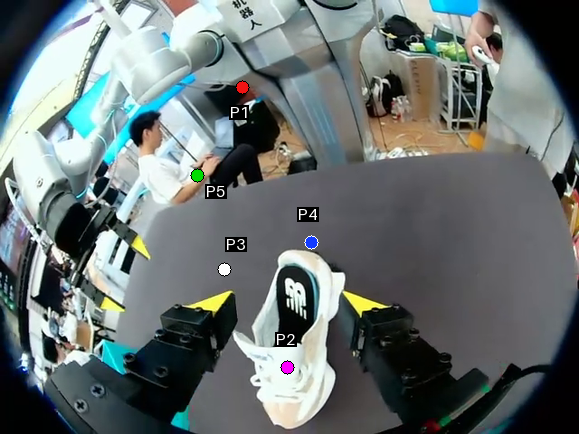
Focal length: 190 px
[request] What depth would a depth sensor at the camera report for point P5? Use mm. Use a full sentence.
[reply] From the viewpoint of this photo, point P5 is 1170 mm away.
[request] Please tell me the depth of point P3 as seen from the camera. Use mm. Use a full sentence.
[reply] From where the picture was taken, point P3 is about 434 mm away.
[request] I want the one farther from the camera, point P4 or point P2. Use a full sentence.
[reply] Between point P4 and point P2, the object deeper in the scene is point P4.
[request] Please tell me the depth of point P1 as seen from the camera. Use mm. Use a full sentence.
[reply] From the look of it, point P1 is 1848 mm from the camera.
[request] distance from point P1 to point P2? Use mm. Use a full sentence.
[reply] distance from point P1 to point P2 is roughly 2510 mm
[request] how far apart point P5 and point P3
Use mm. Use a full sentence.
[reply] The vector from point P5 to point P3 has a length of 966 mm.
